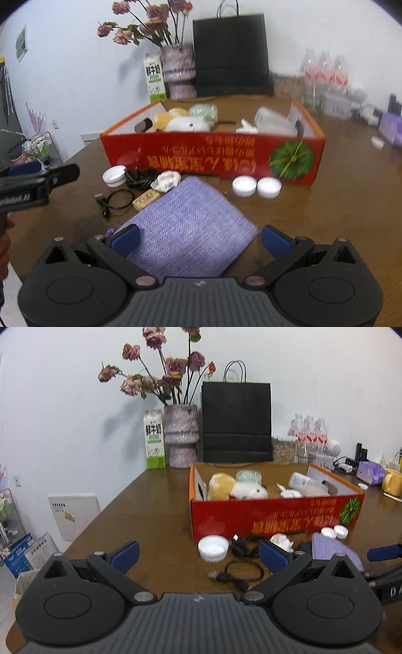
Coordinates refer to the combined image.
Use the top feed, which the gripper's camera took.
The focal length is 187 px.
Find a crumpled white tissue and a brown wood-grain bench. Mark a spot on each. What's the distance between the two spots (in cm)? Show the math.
Crumpled white tissue: pixel (166, 181), depth: about 24.4 cm
Brown wood-grain bench: pixel (351, 201), depth: about 19.0 cm
Offset across the image: about 24.9 cm
Depth offset = 24.4 - 19.0 = 5.4 cm
Total distance = sqrt(offset across the image^2 + depth offset^2) = sqrt(24.9^2 + 5.4^2) = 25.5 cm
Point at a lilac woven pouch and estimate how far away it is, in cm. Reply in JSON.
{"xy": [191, 226], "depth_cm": 16.0}
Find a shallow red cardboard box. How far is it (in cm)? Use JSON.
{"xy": [201, 159], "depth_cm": 24.4}
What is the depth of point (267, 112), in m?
0.310
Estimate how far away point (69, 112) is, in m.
1.063
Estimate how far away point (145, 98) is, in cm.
83.1
